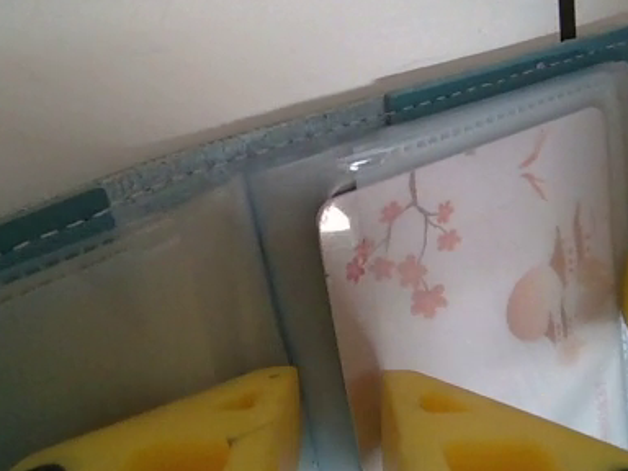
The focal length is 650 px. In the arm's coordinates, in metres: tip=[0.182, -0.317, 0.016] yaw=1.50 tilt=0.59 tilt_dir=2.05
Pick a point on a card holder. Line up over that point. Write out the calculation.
Card holder: pixel (49, 322)
Where the gripper would land: (336, 398)
Gap right in the picture ~ -0.037 m
Gap up in the picture ~ 0.017 m
Picture right, in the arm's axes = (cos(yaw), sin(yaw)) = (cos(1.50), sin(1.50)) = (0.071, 0.997)
Picture up, in the arm's axes = (-sin(yaw), cos(yaw)) = (-0.997, 0.071)
Move = gap right * picture right + gap up * picture up = -0.037 * (0.071, 0.997) + 0.017 * (-0.997, 0.071) = (-0.020, -0.036) m
Goal = tip + move = (0.182, -0.317) + (-0.020, -0.036) = (0.162, -0.353) m
Distance to move = sqrt((-0.020)**2 + (-0.036)**2) = 0.041 m
Lined up before the move (within 0.02 m)? 0.041 >= 0.02, so no
